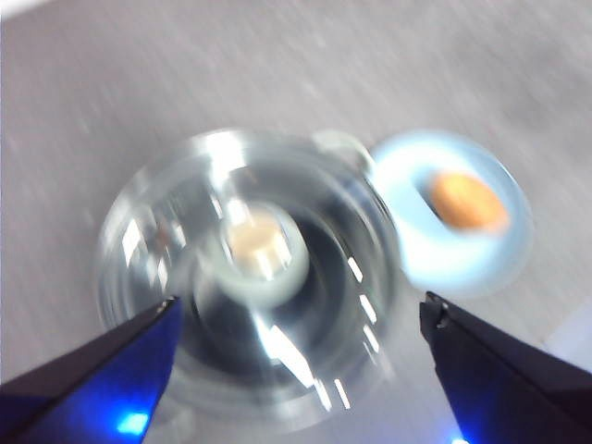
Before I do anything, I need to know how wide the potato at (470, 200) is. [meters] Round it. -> about 0.06 meters
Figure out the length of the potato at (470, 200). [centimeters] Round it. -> about 9 centimeters
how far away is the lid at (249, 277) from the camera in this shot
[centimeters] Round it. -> about 30 centimeters
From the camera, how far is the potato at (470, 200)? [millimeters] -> about 464 millimeters
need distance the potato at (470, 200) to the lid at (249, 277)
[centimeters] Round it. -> about 29 centimeters
